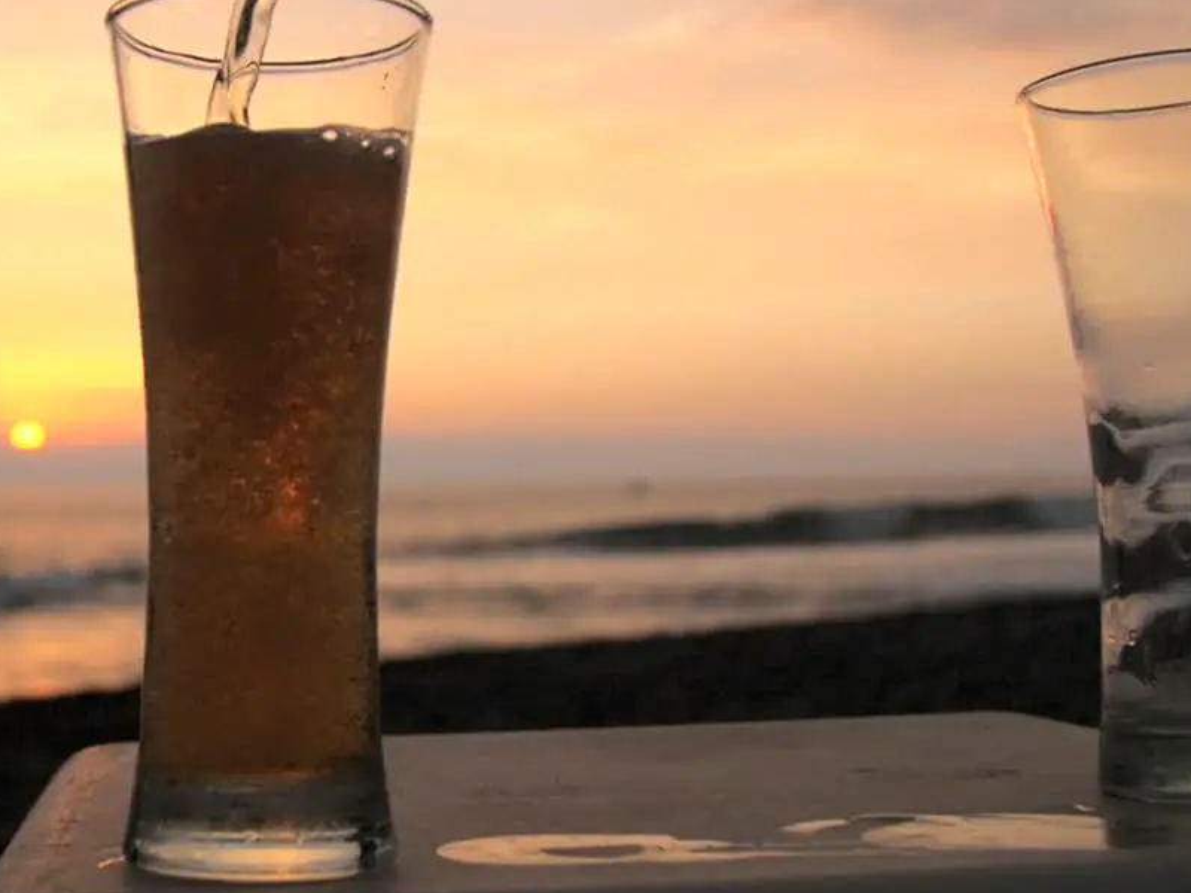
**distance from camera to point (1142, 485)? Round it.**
0.61 m

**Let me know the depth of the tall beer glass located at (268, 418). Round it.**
0.57 m

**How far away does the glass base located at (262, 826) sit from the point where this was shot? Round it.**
0.56 m

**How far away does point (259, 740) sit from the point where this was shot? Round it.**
0.56 m

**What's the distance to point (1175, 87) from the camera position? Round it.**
0.60 m

